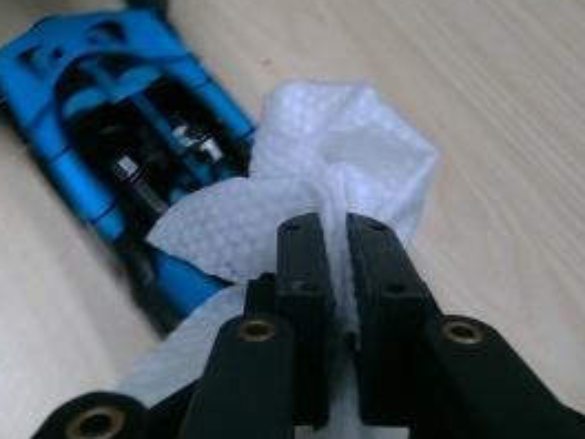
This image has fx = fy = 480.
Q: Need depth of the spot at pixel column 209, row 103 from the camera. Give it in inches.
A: From the lens, the spot at pixel column 209, row 103 is about 6.3 inches away.
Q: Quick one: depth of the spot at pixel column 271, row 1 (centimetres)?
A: The depth of the spot at pixel column 271, row 1 is 22.4 centimetres.
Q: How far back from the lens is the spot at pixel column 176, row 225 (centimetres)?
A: The range from the camera to the spot at pixel column 176, row 225 is 11.8 centimetres.
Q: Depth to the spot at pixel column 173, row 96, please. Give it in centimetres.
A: The estimated depth of the spot at pixel column 173, row 96 from the camera is 15.8 centimetres.
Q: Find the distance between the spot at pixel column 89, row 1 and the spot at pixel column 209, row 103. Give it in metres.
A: Taking depth into account, the spot at pixel column 89, row 1 and the spot at pixel column 209, row 103 are 0.092 metres apart.
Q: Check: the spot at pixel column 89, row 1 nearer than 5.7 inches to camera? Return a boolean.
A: False
